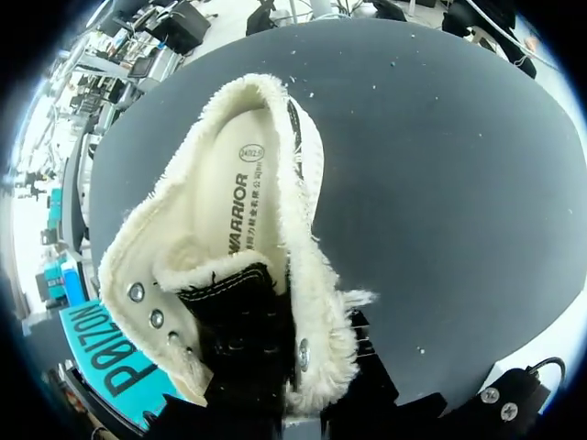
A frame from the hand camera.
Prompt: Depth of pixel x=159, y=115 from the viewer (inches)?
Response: Its depth is about 6.2 inches.

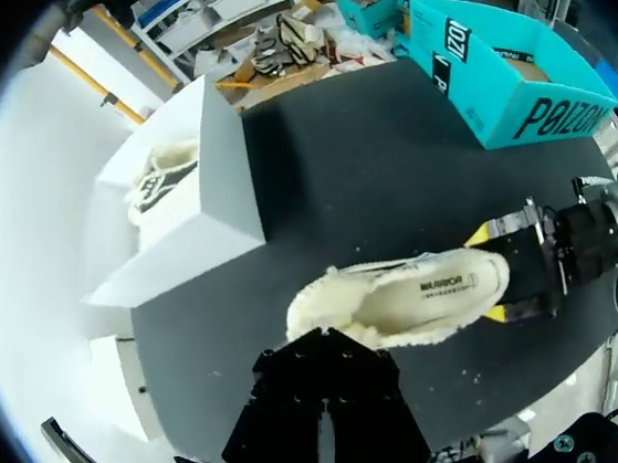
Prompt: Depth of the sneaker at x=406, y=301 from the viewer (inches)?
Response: Its depth is about 9.2 inches.

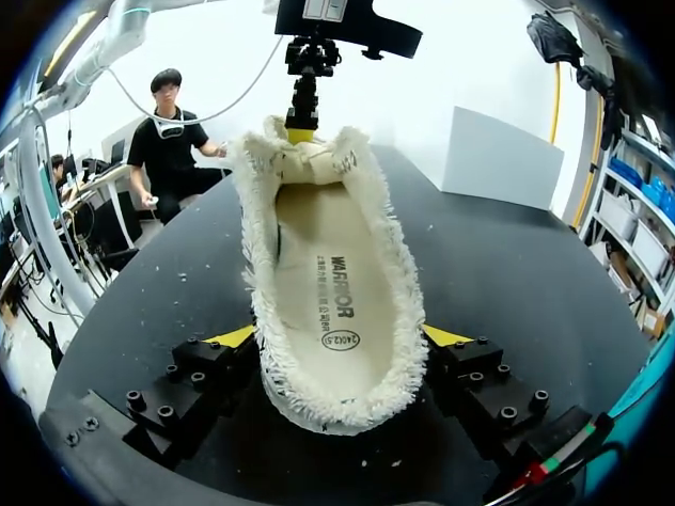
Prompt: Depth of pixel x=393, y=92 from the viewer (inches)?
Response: Its depth is about 30.3 inches.

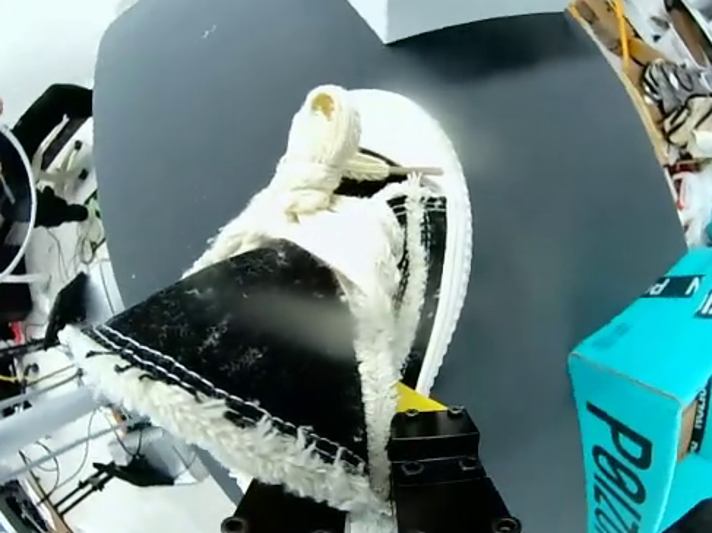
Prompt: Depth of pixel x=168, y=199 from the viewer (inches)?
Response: Its depth is about 10.7 inches.

